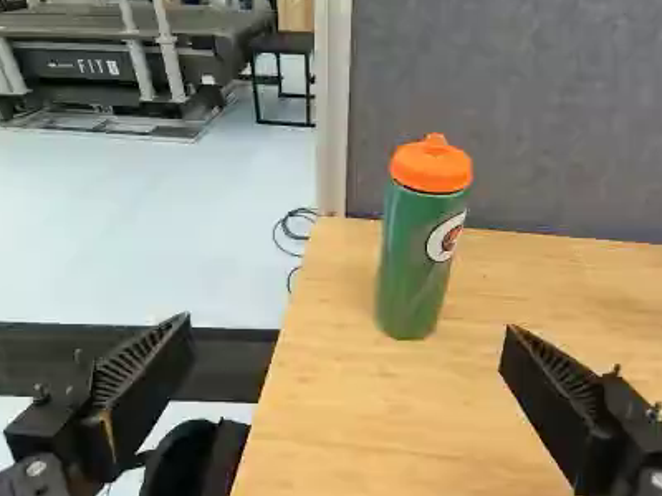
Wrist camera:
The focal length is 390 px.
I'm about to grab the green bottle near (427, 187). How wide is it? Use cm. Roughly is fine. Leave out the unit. 7
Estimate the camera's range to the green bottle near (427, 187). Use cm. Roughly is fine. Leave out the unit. 32
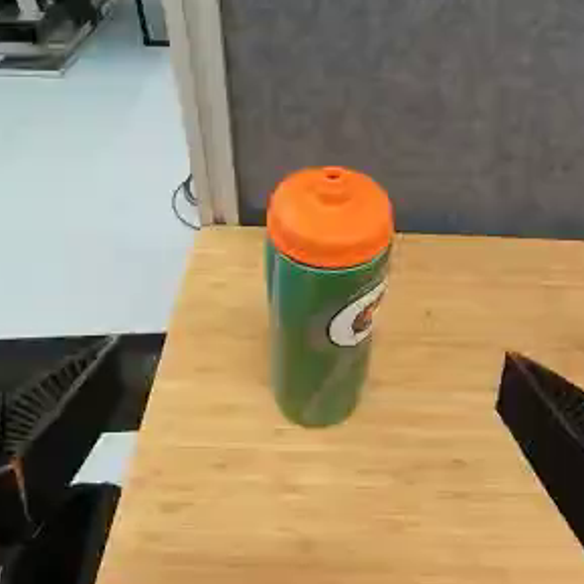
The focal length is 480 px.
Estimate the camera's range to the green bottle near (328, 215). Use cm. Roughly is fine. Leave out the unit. 25
